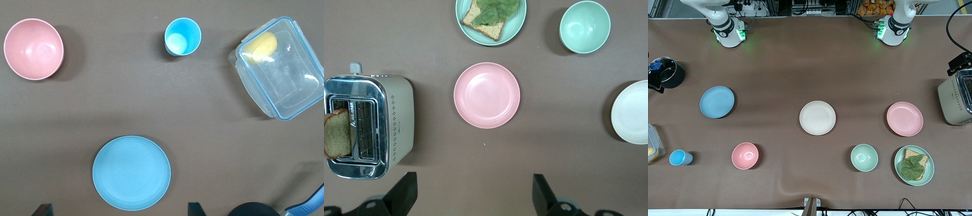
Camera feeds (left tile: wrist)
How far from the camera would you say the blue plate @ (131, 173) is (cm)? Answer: 60.5 cm
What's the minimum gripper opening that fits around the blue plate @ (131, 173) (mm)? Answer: 204 mm
